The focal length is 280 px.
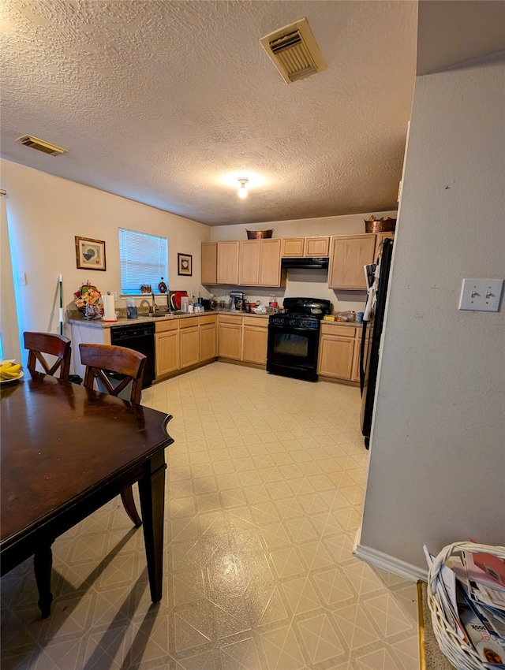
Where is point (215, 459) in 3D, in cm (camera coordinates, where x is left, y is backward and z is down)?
(29, -217, 97)

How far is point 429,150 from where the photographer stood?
3.60ft

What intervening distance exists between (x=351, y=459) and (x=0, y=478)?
217cm

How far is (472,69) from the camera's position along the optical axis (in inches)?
39.9

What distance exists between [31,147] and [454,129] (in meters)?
2.95

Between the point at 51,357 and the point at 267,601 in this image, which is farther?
the point at 51,357

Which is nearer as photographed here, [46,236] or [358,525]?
[358,525]

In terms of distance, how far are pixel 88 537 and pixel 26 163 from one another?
3229mm

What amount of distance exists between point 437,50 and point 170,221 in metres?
4.04

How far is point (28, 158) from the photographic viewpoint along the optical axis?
2561 millimetres

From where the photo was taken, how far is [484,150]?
1027mm

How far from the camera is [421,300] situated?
1.17 meters

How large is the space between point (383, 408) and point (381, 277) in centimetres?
118

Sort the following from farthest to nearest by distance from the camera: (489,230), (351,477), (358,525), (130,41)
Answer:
(351,477) → (358,525) → (130,41) → (489,230)

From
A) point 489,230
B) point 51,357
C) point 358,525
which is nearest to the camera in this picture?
point 489,230

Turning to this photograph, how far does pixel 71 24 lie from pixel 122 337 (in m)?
2.55

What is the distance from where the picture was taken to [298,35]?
1.20m

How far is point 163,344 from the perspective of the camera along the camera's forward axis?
3.79 meters

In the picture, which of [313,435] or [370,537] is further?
[313,435]

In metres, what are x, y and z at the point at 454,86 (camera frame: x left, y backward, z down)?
(-0.75, -1.04, -0.93)

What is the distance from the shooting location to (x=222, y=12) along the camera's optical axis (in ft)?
3.66

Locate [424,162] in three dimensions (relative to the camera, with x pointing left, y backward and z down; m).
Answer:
(-0.69, -1.11, -0.69)

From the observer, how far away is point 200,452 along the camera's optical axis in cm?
225
